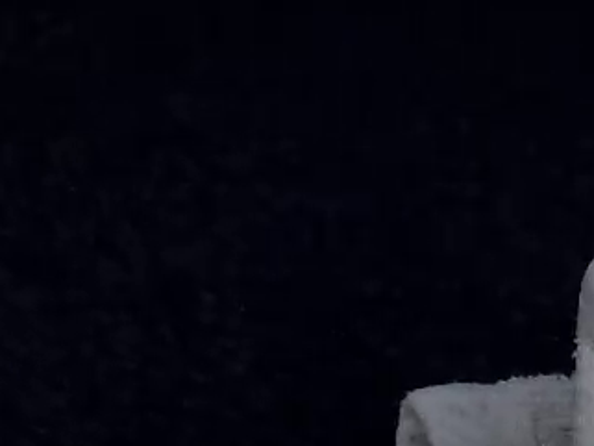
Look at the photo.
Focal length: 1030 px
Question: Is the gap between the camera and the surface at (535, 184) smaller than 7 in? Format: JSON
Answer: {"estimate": false}

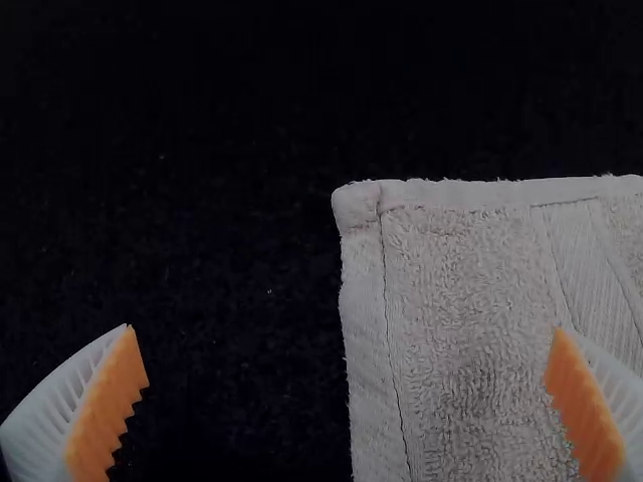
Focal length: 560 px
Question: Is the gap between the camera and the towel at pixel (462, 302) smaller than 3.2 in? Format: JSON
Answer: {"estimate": false}

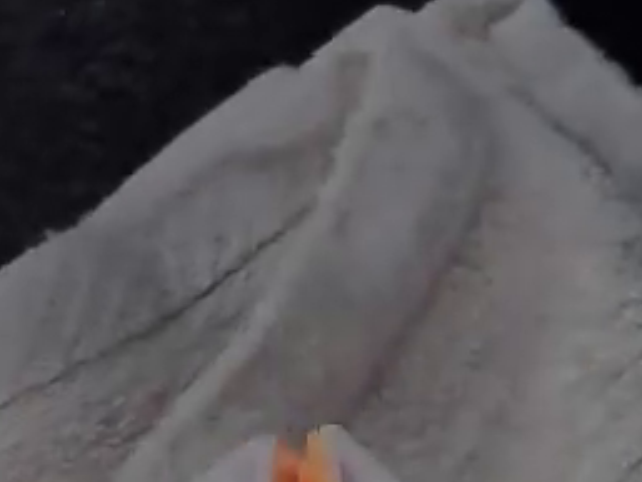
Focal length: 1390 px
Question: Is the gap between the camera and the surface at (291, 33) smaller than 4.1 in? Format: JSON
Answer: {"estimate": false}

